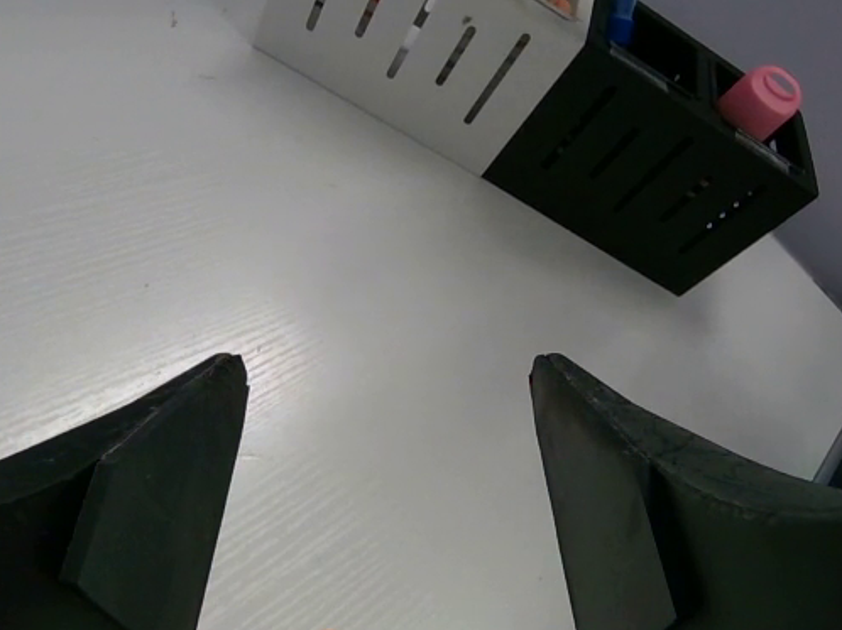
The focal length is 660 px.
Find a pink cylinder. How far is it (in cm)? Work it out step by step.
Pixel: (763, 102)
Opposite edges: (740, 79), (784, 123)
Size in pixels = √((784 - 740)² + (123 - 79)²) = 62 px
Actual size ≈ 4.2 cm
Depth = focal length · actual size / size in pixels = 660 · 4.2 / 62 = 44.7 cm
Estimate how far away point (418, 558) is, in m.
0.31
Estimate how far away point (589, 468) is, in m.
0.10
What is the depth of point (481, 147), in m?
0.47
